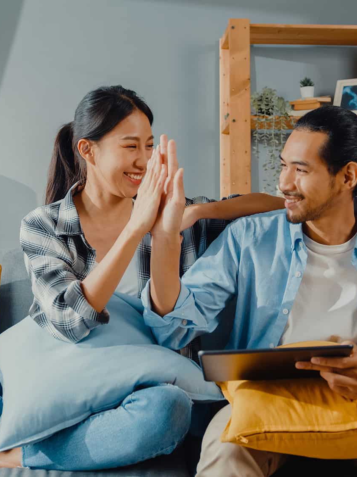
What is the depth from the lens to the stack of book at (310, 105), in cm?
317.4
